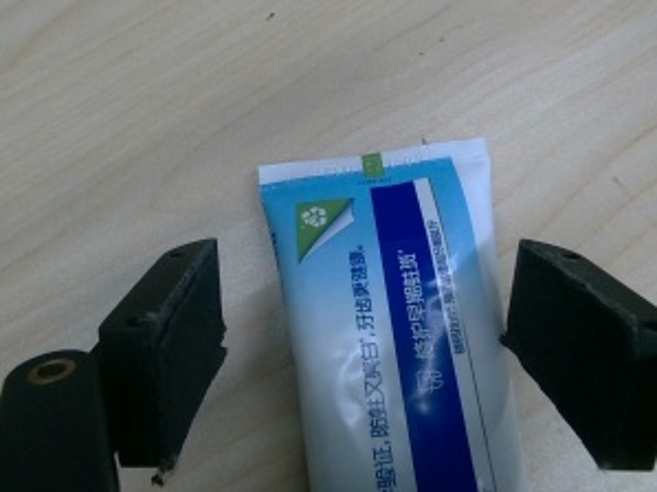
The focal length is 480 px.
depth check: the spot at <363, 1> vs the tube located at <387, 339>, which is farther The spot at <363, 1> is farther.
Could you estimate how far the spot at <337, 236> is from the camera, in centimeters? I'd say 10.6 cm.
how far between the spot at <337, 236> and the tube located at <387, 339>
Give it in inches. 1.0 in
